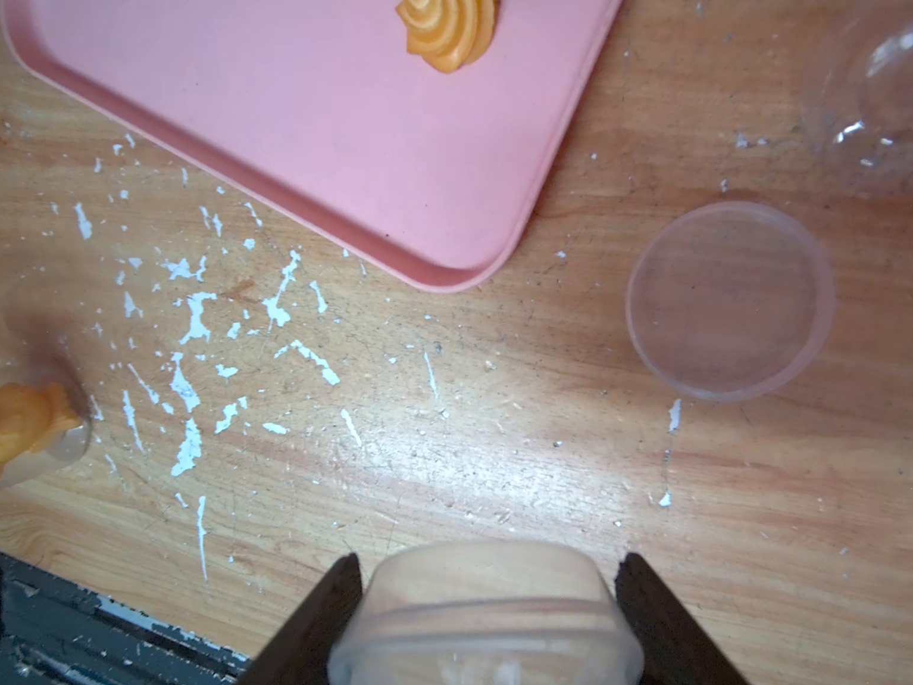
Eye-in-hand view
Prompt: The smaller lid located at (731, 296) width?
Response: 69 mm

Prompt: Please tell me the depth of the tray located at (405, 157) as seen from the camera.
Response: 173 mm

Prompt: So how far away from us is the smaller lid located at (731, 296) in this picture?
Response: 144 mm

